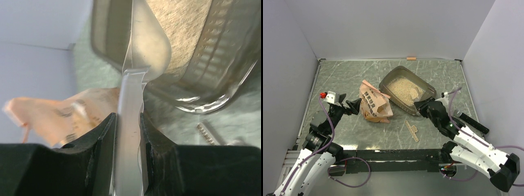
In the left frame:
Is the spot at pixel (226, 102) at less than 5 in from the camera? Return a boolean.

false

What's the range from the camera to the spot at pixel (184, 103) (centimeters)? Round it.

22 cm

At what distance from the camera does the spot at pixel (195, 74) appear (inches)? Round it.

8 in

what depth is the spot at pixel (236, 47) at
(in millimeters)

165 mm

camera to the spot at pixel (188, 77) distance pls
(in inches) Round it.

8 in

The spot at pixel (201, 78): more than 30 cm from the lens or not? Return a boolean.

false

